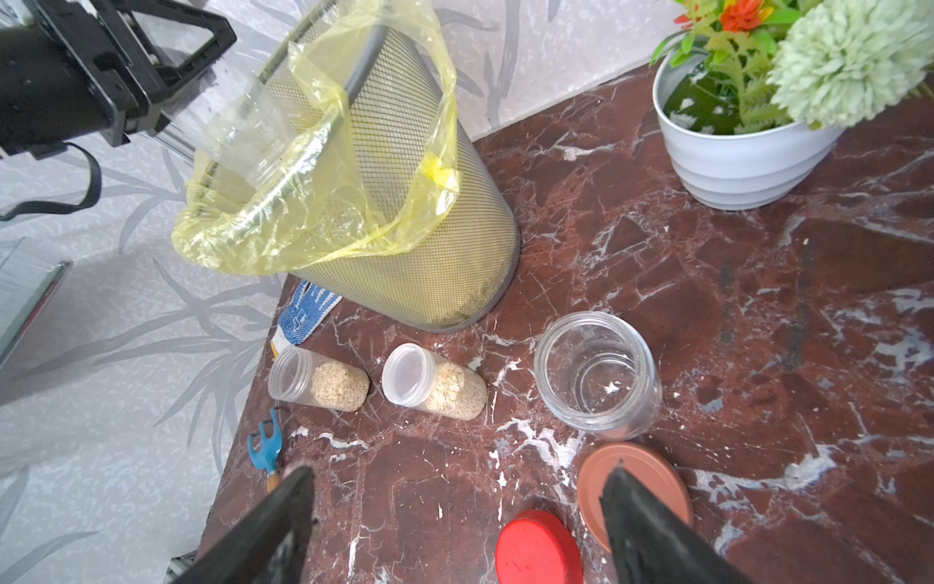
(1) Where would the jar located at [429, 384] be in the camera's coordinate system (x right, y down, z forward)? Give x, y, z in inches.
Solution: (-1.0, 3.1, 12.1)
